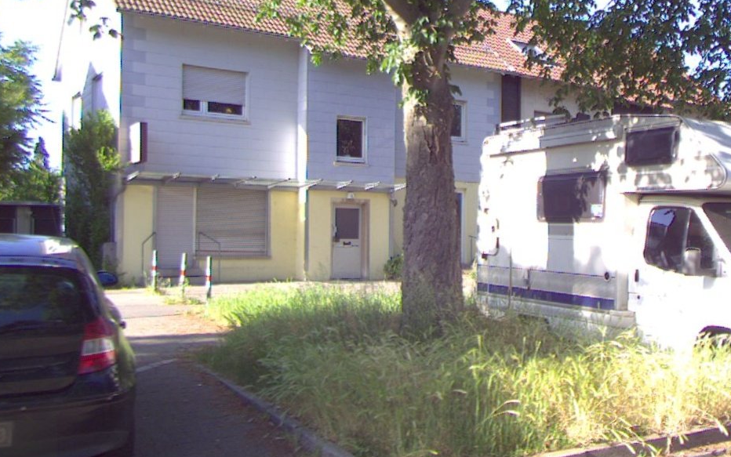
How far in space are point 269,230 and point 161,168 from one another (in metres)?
3.30

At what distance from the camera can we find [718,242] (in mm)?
6979

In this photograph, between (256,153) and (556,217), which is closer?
(556,217)

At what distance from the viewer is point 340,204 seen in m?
22.4

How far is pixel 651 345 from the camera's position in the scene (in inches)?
256

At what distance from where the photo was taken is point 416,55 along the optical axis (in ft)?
25.1

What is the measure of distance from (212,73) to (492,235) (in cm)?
1308

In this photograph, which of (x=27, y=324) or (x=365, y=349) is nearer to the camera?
(x=27, y=324)

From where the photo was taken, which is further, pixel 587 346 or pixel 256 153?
pixel 256 153

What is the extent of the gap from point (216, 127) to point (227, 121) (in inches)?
13.8

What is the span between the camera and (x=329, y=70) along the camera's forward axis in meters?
21.9

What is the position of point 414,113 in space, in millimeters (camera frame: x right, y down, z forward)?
(507, -1109, 7720)

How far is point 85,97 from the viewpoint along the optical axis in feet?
76.7

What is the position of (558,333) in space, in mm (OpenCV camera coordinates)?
(1842, 959, 7199)

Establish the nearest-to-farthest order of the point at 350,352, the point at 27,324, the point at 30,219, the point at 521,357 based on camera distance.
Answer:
the point at 27,324 < the point at 521,357 < the point at 350,352 < the point at 30,219

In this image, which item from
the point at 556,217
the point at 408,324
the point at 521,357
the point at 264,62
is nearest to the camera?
the point at 521,357

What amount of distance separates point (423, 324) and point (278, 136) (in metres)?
15.2

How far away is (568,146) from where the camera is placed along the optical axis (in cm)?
867

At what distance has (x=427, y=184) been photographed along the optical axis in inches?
305

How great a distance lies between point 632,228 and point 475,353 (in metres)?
3.14

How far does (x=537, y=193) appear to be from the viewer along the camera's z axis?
9.43 meters

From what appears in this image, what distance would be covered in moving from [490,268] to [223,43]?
13.3 metres

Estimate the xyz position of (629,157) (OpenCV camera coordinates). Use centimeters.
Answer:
(285, -74, 808)
